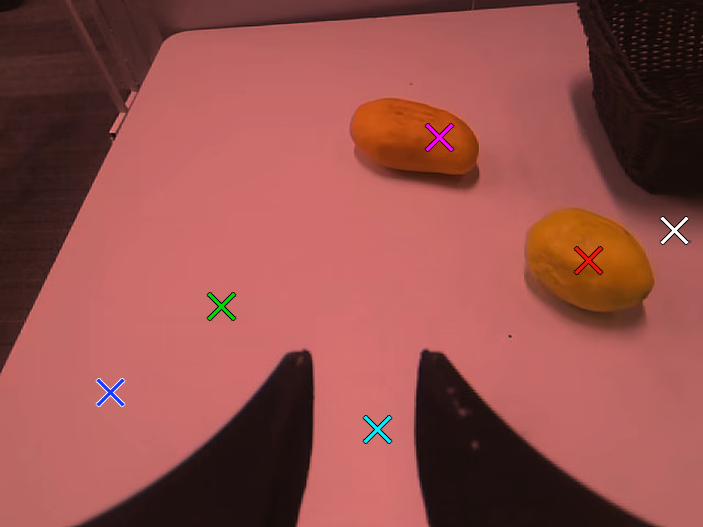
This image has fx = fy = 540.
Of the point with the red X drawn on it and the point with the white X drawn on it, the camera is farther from the point with the white X drawn on it.
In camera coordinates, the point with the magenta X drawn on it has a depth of 16.5 in.
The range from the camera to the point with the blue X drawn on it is 13.9 in.
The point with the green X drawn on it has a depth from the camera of 15.2 in.
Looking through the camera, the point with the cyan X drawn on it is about 12.8 in away.
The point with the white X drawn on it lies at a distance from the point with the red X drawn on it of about 4.8 in.
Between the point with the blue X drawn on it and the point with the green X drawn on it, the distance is 3.5 in.
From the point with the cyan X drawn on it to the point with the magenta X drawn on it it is 8.8 in.
